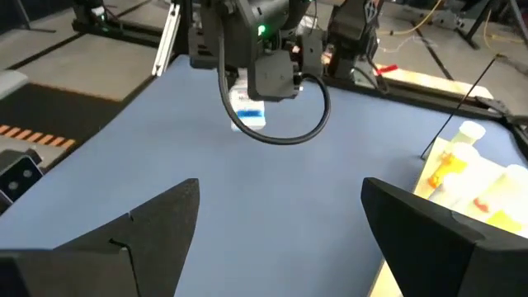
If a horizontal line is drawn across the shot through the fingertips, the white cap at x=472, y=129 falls above it.
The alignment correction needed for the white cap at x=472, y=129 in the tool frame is 26.1cm right and 4.3cm down.
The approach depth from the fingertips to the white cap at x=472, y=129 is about 23.6cm.
